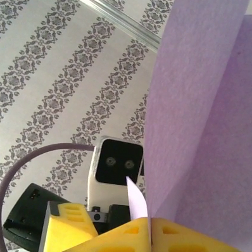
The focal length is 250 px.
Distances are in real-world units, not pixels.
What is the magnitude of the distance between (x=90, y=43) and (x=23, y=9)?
234 mm

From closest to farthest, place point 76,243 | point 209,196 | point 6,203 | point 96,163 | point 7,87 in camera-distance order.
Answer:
point 76,243
point 209,196
point 96,163
point 6,203
point 7,87

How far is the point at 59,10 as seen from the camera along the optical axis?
85.5 cm

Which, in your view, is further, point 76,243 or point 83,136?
point 83,136

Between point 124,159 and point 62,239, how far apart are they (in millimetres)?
104

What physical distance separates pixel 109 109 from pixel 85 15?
330mm

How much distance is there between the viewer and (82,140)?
2.636ft

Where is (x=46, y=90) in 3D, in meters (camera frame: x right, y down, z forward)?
(-0.247, -0.111, 0.809)

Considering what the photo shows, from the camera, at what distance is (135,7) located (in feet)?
2.61

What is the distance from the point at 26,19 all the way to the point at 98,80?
29.6 centimetres

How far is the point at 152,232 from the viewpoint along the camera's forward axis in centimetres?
7.6

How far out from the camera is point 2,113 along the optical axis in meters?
0.78

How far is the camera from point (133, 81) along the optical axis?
0.86 meters

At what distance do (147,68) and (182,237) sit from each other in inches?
33.04

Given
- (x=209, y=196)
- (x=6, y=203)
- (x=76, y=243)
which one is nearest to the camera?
(x=76, y=243)

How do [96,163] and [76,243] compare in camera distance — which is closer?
[76,243]

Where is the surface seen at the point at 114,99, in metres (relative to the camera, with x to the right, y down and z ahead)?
(-0.035, -0.089, 0.842)

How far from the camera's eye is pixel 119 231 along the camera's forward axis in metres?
0.08

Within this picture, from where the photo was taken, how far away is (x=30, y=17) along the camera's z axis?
2.753ft

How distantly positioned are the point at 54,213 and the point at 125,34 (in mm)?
808

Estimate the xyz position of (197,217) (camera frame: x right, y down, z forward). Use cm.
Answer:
(4.7, 6.0, 15.8)

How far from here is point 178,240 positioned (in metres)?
0.07

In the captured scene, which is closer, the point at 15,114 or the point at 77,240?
the point at 77,240
